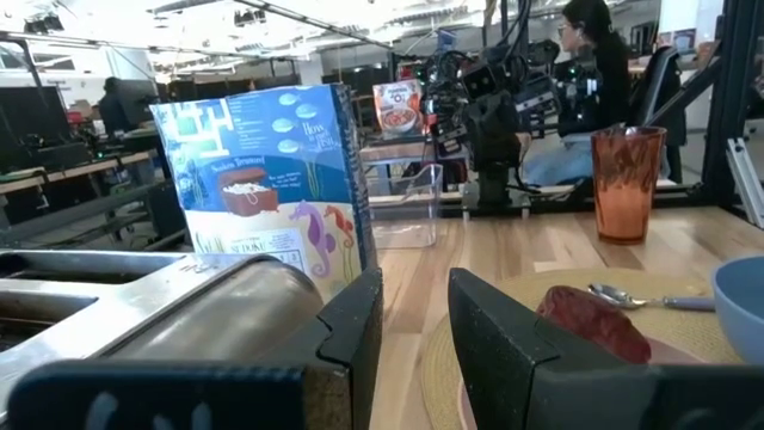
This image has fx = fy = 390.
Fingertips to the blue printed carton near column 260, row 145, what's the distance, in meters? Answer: 0.311 m
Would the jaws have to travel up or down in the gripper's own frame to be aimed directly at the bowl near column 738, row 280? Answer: down
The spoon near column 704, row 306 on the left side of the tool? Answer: no
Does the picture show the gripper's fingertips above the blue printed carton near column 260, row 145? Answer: no
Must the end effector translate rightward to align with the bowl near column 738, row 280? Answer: yes
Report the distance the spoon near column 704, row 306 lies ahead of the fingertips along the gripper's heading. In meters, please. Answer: 0.245 m
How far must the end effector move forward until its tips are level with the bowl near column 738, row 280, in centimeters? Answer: 20.3 cm
